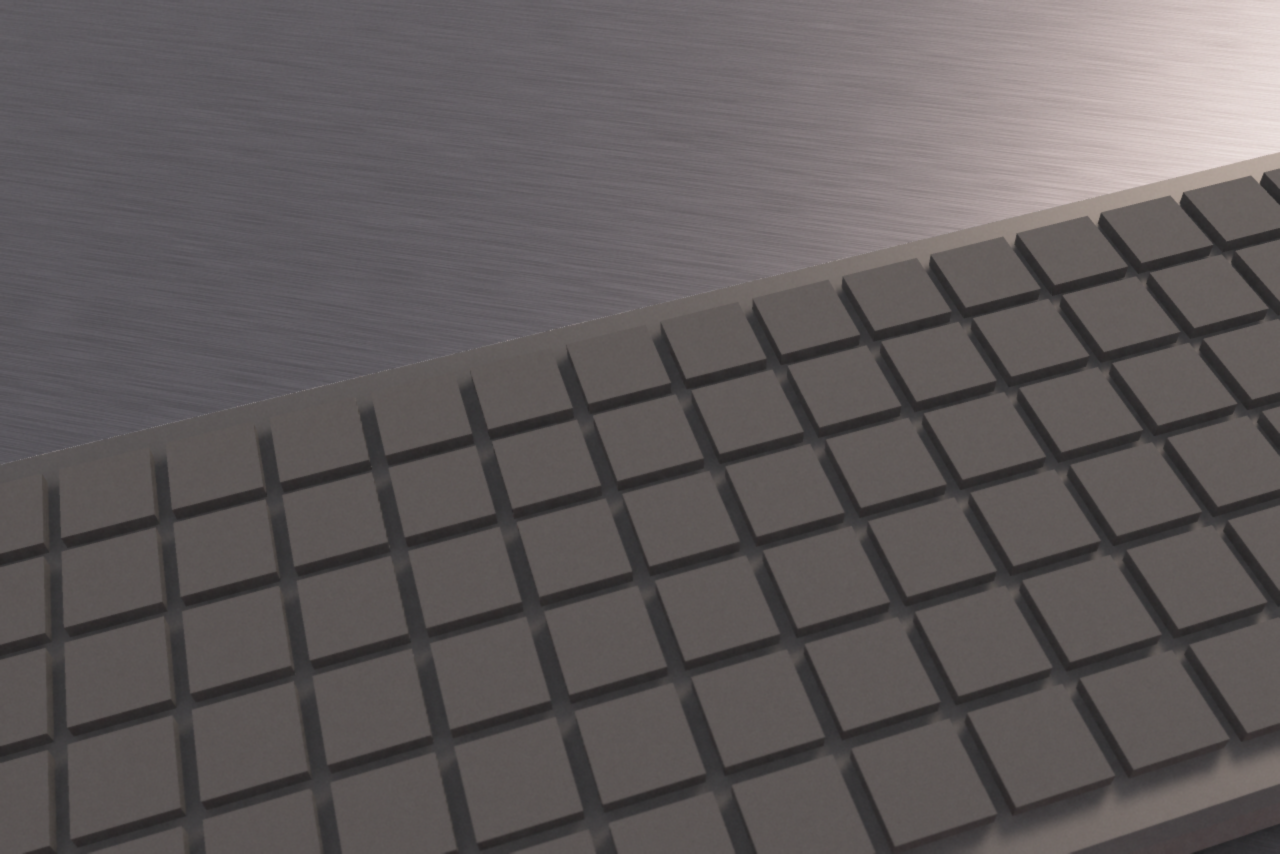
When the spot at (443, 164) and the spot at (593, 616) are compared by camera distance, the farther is the spot at (443, 164).
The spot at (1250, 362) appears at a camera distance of 249 millimeters.
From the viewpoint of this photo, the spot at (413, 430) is 246 millimeters away.
